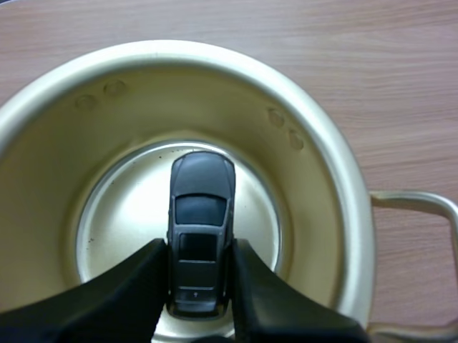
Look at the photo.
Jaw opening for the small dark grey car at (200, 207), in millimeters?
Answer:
25 millimeters
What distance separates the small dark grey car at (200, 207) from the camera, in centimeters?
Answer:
10.3 centimeters
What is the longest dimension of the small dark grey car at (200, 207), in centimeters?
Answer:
6.6 centimeters
